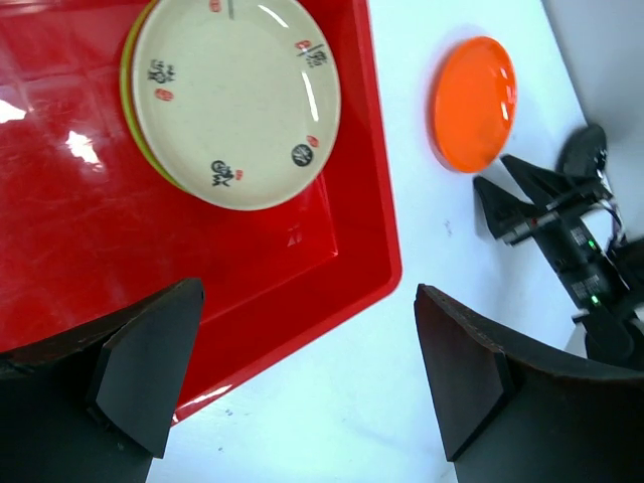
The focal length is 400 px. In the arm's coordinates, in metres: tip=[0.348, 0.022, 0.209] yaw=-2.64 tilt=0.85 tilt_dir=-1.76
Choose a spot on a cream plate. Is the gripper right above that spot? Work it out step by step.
Cream plate: at (235, 86)
Where the gripper would land: (168, 213)
Gap right in the picture ≈ 0.043 m
Gap up in the picture ≈ 0.089 m
Picture right, in the arm's axes = (cos(yaw), sin(yaw)) = (cos(-2.64), sin(-2.64)) = (-0.877, -0.481)
Picture up, in the arm's axes = (-sin(yaw), cos(yaw)) = (0.481, -0.877)
Move = gap right × picture right + gap up × picture up = 0.043 × (-0.877, -0.481) + 0.089 × (0.481, -0.877) = (0.005, -0.099) m
Goal = tip + move = (0.348, 0.022) + (0.005, -0.099) = (0.353, -0.077) m
Distance to move = √(0.005² + (-0.099)²) = 0.099 m
Lined up (within 0.02 m)? 0.099 ≥ 0.02, so no
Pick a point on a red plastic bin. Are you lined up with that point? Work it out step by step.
Red plastic bin: at (99, 233)
Where the gripper would land: (168, 213)
Gap right in the picture ≈ -0.047 m
Gap up in the picture ≈ -0.009 m
Picture right, in the arm's axes = (cos(yaw), sin(yaw)) = (cos(-2.64), sin(-2.64)) = (-0.877, -0.481)
Picture up, in the arm's axes = (-sin(yaw), cos(yaw)) = (0.481, -0.877)
Move = gap right × picture right + gap up × picture up = -0.047 × (-0.877, -0.481) + (-0.009) × (0.481, -0.877) = (0.037, 0.030) m
Goal = tip + move = (0.348, 0.022) + (0.037, 0.030) = (0.385, 0.052) m
Distance to move = √(0.037² + 0.030²) = 0.048 m
Lined up (within 0.02 m)? 0.048 ≥ 0.02, so no
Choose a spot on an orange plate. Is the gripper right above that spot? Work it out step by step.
Orange plate: at (475, 95)
Where the gripper would land: (168, 213)
Gap right in the picture ≈ 0.358 m
Gap up in the picture ≈ 0.105 m
Picture right, in the arm's axes = (cos(yaw), sin(yaw)) = (cos(-2.64), sin(-2.64)) = (-0.877, -0.481)
Picture up, in the arm's axes = (-sin(yaw), cos(yaw)) = (0.481, -0.877)
Move = gap right × picture right + gap up × picture up = 0.358 × (-0.877, -0.481) + 0.105 × (0.481, -0.877) = (-0.263, -0.264) m
Goal = tip + move = (0.348, 0.022) + (-0.263, -0.264) = (0.085, -0.242) m
Distance to move = √((-0.263)² + (-0.264)²) = 0.373 m
Lined up (within 0.02 m)? 0.373 ≥ 0.02, so no
